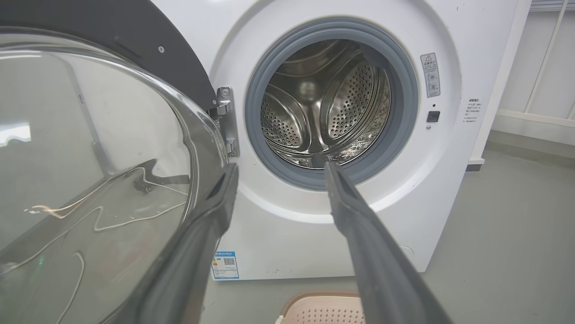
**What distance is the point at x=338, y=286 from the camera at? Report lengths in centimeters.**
Looks like 62.9 cm.

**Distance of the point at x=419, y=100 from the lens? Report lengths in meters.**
Its depth is about 0.432 m.

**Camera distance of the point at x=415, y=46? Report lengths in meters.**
Its depth is about 0.385 m.

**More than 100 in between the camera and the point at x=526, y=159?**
Nope

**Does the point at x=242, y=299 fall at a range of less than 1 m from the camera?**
Yep

